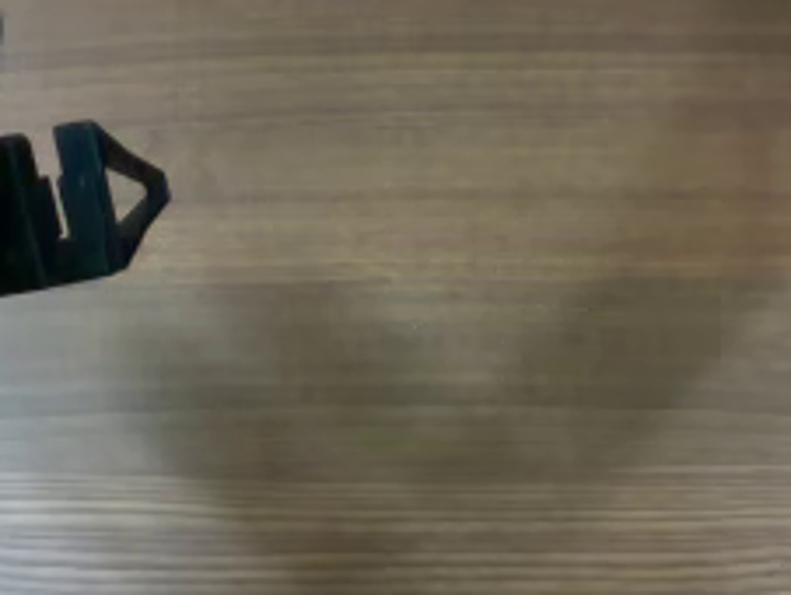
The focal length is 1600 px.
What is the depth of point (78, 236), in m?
0.682
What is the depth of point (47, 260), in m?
0.673
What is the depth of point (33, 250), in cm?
66.9
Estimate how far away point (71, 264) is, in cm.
68.7
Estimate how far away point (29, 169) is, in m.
0.669
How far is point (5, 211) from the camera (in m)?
0.672
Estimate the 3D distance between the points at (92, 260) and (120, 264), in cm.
1.2
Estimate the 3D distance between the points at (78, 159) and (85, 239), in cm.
3.5
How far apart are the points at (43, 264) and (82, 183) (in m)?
0.038
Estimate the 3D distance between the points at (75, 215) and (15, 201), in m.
0.026
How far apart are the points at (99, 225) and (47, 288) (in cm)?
3.5
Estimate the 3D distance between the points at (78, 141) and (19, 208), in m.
0.039
